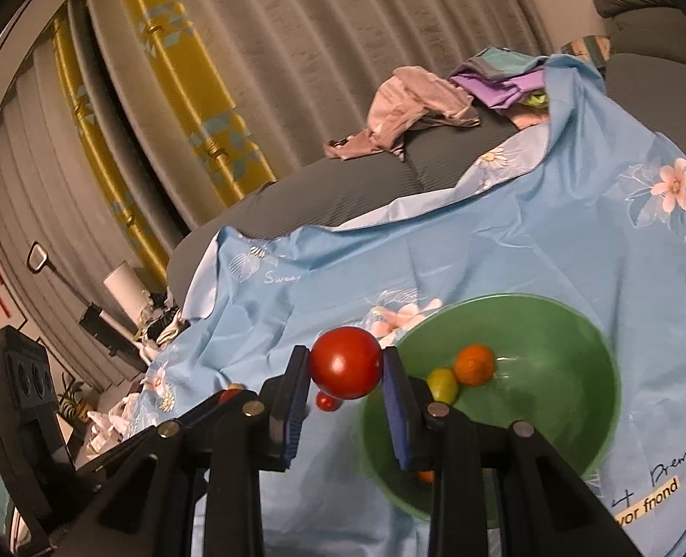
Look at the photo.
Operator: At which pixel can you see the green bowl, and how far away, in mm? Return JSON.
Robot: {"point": [557, 351], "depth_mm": 204}
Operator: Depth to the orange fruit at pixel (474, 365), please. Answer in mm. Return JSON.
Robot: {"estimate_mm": 244}
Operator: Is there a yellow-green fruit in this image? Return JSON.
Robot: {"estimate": true}
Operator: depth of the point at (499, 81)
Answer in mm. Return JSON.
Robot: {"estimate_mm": 426}
